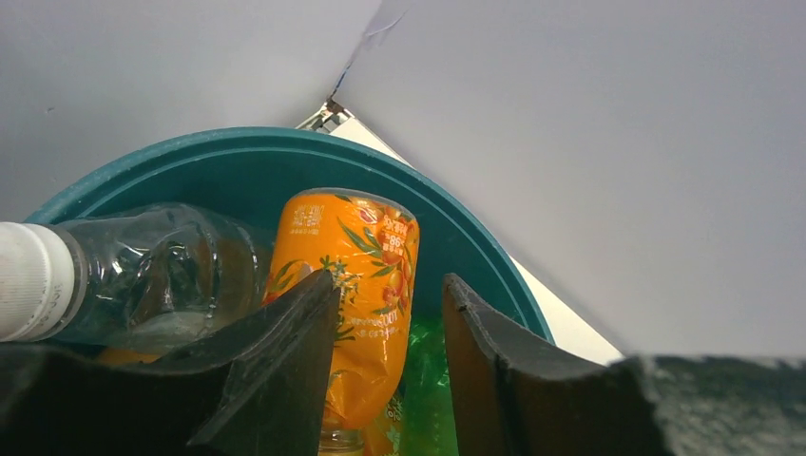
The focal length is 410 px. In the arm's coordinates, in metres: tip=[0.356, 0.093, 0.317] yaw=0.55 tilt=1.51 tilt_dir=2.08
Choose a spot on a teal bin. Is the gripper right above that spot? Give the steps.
Teal bin: pixel (233, 171)
Spot straight below the gripper: (386, 279)
Error right in the picture ≈ -0.060 m
Error up in the picture ≈ 0.065 m
Picture right, in the arm's axes = (cos(yaw), sin(yaw)) = (cos(0.55), sin(0.55)) = (0.853, 0.523)
Picture up, in the arm's axes = (-sin(yaw), cos(yaw)) = (-0.523, 0.853)
Move = error right * picture right + error up * picture up = -0.060 * (0.853, 0.523) + 0.065 * (-0.523, 0.853) = (-0.085, 0.024) m
Target = tip + move = (0.356, 0.093) + (-0.085, 0.024) = (0.271, 0.117) m
Length of the move = sqrt((-0.085)^2 + 0.024^2) = 0.088 m
Lined up (within 0.02 m)? 0.088 >= 0.02, so no
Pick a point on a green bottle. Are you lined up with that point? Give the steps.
Green bottle: pixel (427, 361)
Spot straight below the gripper: (386, 279)
Error right in the picture ≈ 0.058 m
Error up in the picture ≈ -0.003 m
Picture right, in the arm's axes = (cos(yaw), sin(yaw)) = (cos(0.55), sin(0.55)) = (0.853, 0.523)
Picture up, in the arm's axes = (-sin(yaw), cos(yaw)) = (-0.523, 0.853)
Move = error right * picture right + error up * picture up = 0.058 * (0.853, 0.523) + (-0.003) * (-0.523, 0.853) = (0.051, 0.028) m
Target = tip + move = (0.356, 0.093) + (0.051, 0.028) = (0.407, 0.121) m
Length of the move = sqrt(0.051^2 + 0.028^2) = 0.058 m
Lined up (within 0.02 m)? 0.058 >= 0.02, so no
